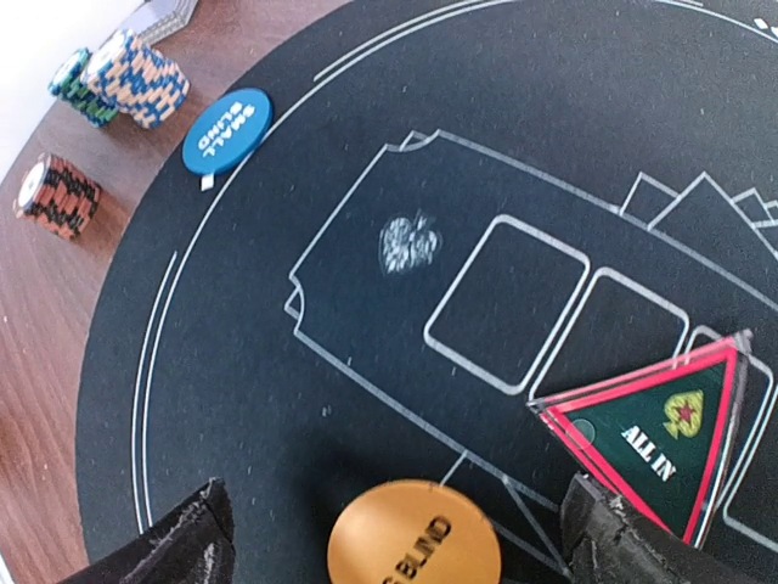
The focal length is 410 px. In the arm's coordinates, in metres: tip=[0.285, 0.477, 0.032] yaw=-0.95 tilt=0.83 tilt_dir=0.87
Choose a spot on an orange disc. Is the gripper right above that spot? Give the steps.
Orange disc: pixel (417, 532)
Going straight down, the gripper lands at: (412, 504)
Offset right in the image ≈ 0.001 m
Offset up in the image ≈ -0.008 m
Image right, in the arm's axes = (cos(yaw), sin(yaw)) = (cos(-0.95), sin(-0.95)) = (0.582, -0.813)
Image up, in the arm's axes = (-sin(yaw), cos(yaw)) = (0.813, 0.582)
Move = offset right · image right + offset up · image up = 0.001 · (0.582, -0.813) + (-0.008) · (0.813, 0.582) = (-0.006, -0.005) m
Goal = tip + move = (0.285, 0.477) + (-0.006, -0.005) = (0.279, 0.472) m
Distance to move = √((-0.006)² + (-0.005)²) = 0.008 m
Lined up (within 0.02 m)? 0.008 < 0.02, so yes
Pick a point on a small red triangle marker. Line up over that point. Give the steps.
Small red triangle marker: pixel (652, 431)
Going straight down, the gripper lands at: (412, 504)
Offset right in the image ≈ 0.068 m
Offset up in the image ≈ 0.014 m
Image right, in the arm's axes = (cos(yaw), sin(yaw)) = (cos(-0.95), sin(-0.95)) = (0.582, -0.813)
Image up, in the arm's axes = (-sin(yaw), cos(yaw)) = (0.813, 0.582)
Move = offset right · image right + offset up · image up = 0.068 · (0.582, -0.813) + 0.014 · (0.813, 0.582) = (0.051, -0.047) m
Goal = tip + move = (0.285, 0.477) + (0.051, -0.047) = (0.336, 0.430) m
Distance to move = √(0.051² + (-0.047)²) = 0.069 m
Lined up already (within 0.02 m)? 0.069 ≥ 0.02, so no
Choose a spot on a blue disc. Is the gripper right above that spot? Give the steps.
Blue disc: pixel (231, 128)
Going straight down, the gripper lands at: (412, 504)
Offset right in the image ≈ -0.078 m
Offset up in the image ≈ 0.148 m
Image right, in the arm's axes = (cos(yaw), sin(yaw)) = (cos(-0.95), sin(-0.95)) = (0.582, -0.813)
Image up, in the arm's axes = (-sin(yaw), cos(yaw)) = (0.813, 0.582)
Move = offset right · image right + offset up · image up = -0.078 · (0.582, -0.813) + 0.148 · (0.813, 0.582) = (0.075, 0.150) m
Goal = tip + move = (0.285, 0.477) + (0.075, 0.150) = (0.360, 0.627) m
Distance to move = √(0.075² + 0.150²) = 0.168 m
Lined up (within 0.02 m)? 0.168 ≥ 0.02, so no
